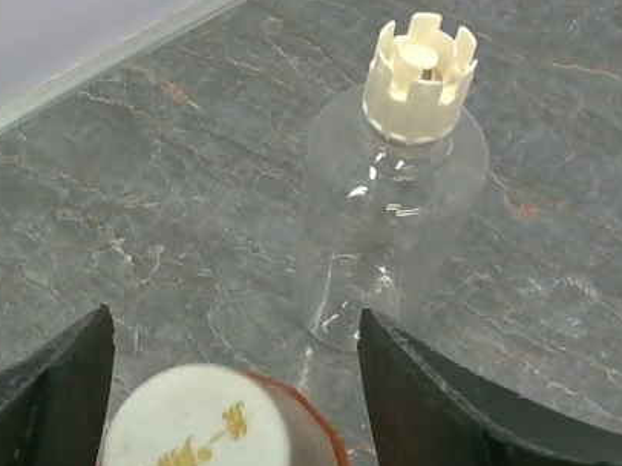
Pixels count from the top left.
Q1. How far away does the notched cream cap @ (419, 77) sit from the point where this was shot? Roughly is fine. Spell it out.
A1. One hundred eighty-five millimetres.

Q2. What's the spatial distance between the white cap @ (196, 462) and the notched cream cap @ (419, 77)? Roughly is fine. Spell it out.
A2. One hundred thirty-three millimetres.

Q3. Give me the range from the camera to the white cap @ (196, 462). Roughly is fine. Spell it out.
A3. Ninety-six millimetres.

Q4. Kindly provide the distance between the spot at (392, 463) and the spot at (268, 316). Roughly is fine. Spell it out.
A4. Two hundred twenty-three millimetres.

Q5. Would you say the spot at (392, 463) or the spot at (383, 97) is farther from the camera?
A5. The spot at (383, 97).

Q6. Give me the depth of the spot at (376, 265). Roughly is fine. Spell it out.
A6. Two hundred fifty-six millimetres.

Q7. Which is the more distant of the spot at (268, 316) and the spot at (83, 134)?
A7. The spot at (83, 134).

Q8. I'm checking: the spot at (281, 284) further than 100 millimetres from the camera?
A8. Yep.

